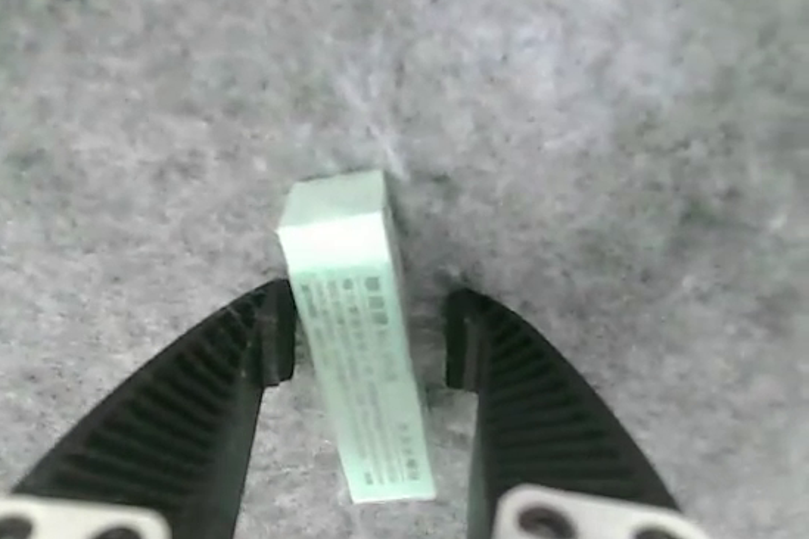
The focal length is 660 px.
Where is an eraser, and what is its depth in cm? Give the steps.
Location: (345, 267)
Opposite edges: (311, 351), (406, 332)
Apparent size = √((406 - 311)² + (351 - 332)²) = 97 px
Actual size ≈ 1.8 cm
Depth = focal length × actual size / apparent size = 660 × 1.8 / 97 = 12.2 cm
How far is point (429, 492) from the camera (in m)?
0.142
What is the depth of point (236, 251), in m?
0.135
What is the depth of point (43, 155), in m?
0.126
